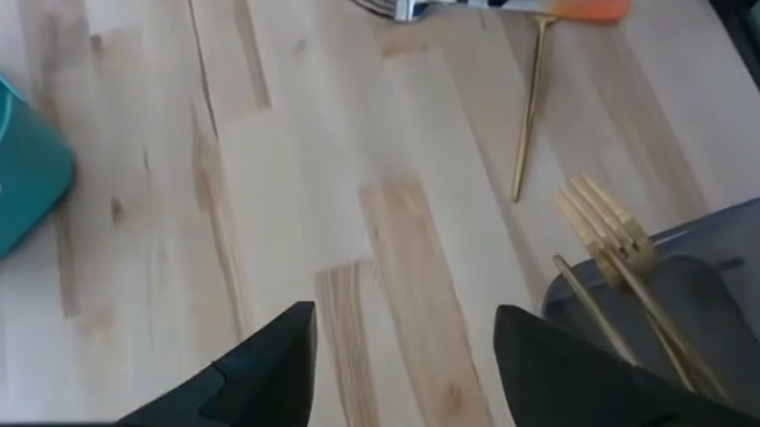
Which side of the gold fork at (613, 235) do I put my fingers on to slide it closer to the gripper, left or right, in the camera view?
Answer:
Right.
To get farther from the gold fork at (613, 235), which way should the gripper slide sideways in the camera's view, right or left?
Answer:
Left.
